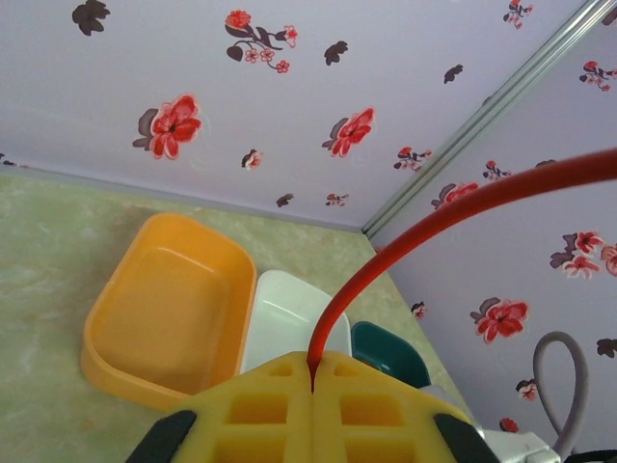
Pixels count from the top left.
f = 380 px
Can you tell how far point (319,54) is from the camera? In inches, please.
~22.8 in

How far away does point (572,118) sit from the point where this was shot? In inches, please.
~28.7 in

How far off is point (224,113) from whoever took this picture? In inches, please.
~23.2 in

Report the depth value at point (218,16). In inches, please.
~18.9 in

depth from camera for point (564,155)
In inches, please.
~28.8 in

